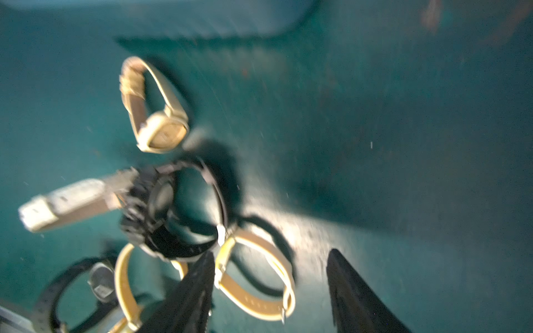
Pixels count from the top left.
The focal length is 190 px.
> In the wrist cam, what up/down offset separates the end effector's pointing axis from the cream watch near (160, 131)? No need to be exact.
Measured in the wrist cam image, the cream watch near (160, 131)'s vertical distance from the end effector's aim line is 4 cm up.
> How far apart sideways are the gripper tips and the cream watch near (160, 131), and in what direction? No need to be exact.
The side-to-side move that centers the gripper on the cream watch near (160, 131) is 8 cm left.
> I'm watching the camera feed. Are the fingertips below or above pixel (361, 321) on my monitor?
The fingertips appear above pixel (361, 321) in the picture.
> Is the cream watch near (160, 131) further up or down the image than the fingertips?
The cream watch near (160, 131) is further up in the image.
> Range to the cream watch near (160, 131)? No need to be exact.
The range from the camera to the cream watch near (160, 131) is 15 cm.
